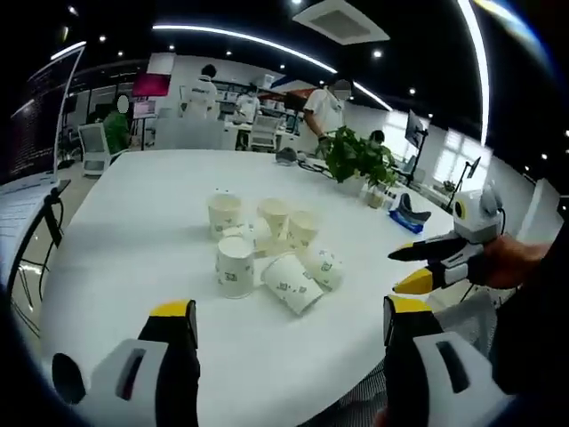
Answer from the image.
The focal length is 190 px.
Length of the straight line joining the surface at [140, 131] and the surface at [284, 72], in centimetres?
446.5 centimetres

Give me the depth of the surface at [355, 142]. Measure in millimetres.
772 millimetres

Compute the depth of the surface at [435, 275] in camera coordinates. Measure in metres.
0.164 metres

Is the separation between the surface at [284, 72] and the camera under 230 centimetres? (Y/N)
N

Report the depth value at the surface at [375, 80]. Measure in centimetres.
371.5 centimetres

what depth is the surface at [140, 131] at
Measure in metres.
3.020 metres

